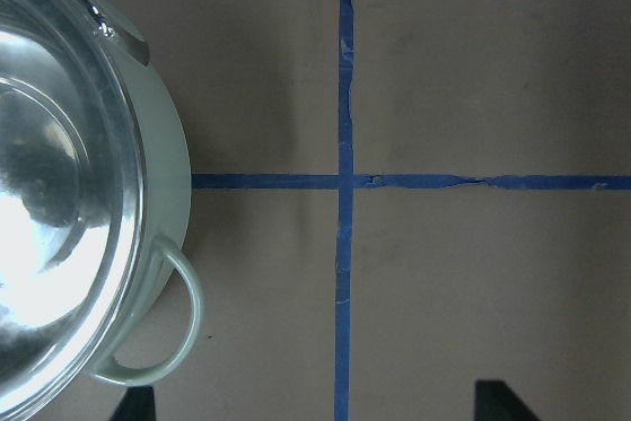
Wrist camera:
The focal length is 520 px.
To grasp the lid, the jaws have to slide left.
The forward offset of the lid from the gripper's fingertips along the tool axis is 16 centimeters.
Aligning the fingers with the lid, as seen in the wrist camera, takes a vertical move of 6 centimeters up.
